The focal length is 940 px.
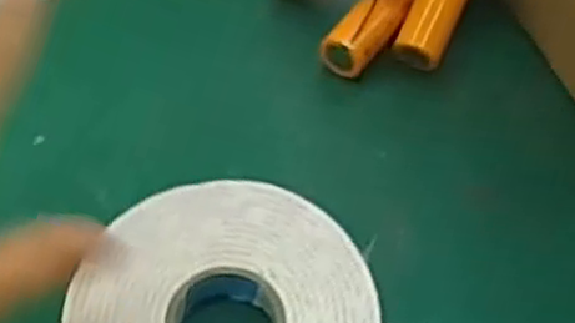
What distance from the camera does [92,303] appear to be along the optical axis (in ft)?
1.102

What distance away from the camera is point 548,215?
411mm

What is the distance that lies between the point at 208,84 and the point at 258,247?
0.353 ft

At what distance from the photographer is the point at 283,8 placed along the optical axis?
0.449m

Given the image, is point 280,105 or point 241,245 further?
point 280,105

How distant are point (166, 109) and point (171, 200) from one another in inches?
2.88

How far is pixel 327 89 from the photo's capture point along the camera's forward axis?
0.436 metres

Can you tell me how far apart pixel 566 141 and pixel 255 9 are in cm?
15.5

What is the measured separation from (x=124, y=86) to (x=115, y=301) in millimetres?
120

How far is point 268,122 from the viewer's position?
0.431m

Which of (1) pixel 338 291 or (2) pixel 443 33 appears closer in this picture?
(1) pixel 338 291

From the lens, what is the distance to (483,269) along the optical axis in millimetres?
416

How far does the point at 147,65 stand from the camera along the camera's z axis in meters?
0.429

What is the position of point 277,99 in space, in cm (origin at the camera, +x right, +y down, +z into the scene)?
(-0.5, -2.9, 43.4)

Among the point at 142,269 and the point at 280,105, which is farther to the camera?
the point at 280,105

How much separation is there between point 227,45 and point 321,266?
13.4 centimetres

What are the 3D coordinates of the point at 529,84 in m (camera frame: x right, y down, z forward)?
(0.111, -0.036, 0.434)

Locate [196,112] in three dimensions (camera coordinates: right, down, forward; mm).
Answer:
(-42, -22, 428)

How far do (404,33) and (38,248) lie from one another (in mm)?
218

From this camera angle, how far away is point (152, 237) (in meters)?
0.353

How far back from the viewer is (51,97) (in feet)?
1.338
